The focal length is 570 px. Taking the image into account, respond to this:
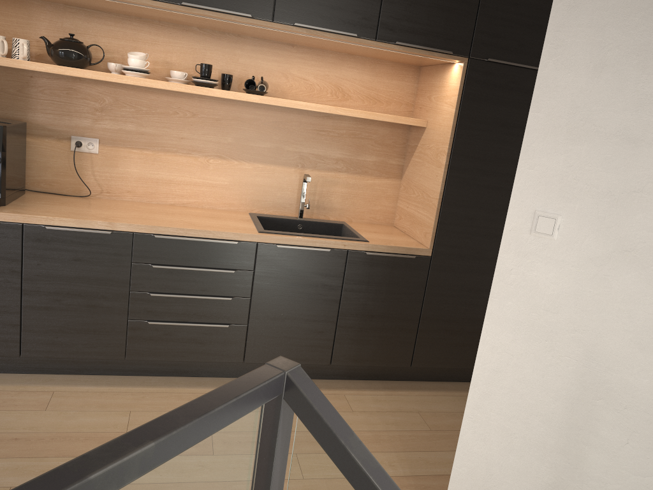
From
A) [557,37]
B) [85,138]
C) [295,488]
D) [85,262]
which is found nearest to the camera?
[295,488]

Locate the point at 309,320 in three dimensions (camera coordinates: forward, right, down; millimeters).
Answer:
(3155, -94, 422)

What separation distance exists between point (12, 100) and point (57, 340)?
1.33m

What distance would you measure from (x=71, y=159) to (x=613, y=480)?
301 cm

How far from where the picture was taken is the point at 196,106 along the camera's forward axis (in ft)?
10.8

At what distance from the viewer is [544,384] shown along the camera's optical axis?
6.00 feet

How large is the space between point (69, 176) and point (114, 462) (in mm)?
2798

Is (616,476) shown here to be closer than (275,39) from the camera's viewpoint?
Yes

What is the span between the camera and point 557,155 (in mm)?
1725

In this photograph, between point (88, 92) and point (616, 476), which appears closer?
point (616, 476)

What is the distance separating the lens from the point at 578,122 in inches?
66.3

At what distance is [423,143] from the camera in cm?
340

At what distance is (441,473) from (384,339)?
88 cm

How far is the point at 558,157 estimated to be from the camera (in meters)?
1.72

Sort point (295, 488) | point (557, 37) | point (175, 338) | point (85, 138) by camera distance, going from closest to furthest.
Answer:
point (295, 488) < point (557, 37) < point (175, 338) < point (85, 138)

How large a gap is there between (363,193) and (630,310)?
7.10ft

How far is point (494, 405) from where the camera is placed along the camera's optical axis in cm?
192

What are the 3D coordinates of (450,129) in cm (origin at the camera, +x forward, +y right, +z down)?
(308, 67, -63)

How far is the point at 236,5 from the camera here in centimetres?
266

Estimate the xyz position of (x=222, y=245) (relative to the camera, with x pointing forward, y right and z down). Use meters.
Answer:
(2.93, -0.54, 0.00)

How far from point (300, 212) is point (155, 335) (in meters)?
1.13

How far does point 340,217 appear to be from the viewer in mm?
3671

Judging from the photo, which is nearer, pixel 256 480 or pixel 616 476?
pixel 256 480
